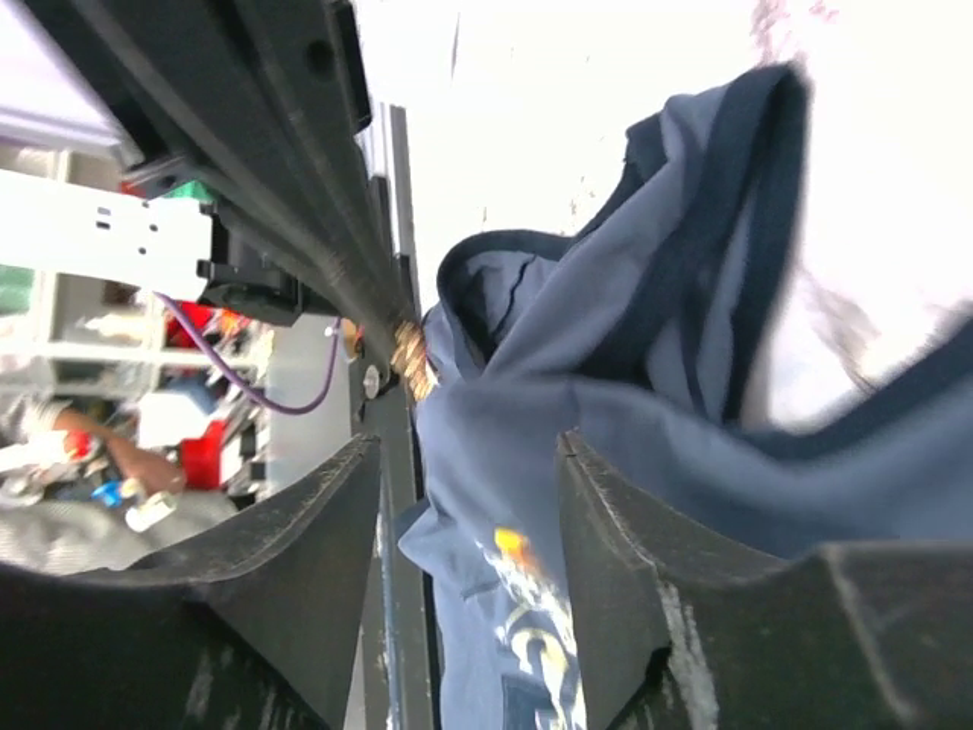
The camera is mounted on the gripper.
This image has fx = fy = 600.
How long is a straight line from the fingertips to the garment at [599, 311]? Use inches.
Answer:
Something like 3 inches.
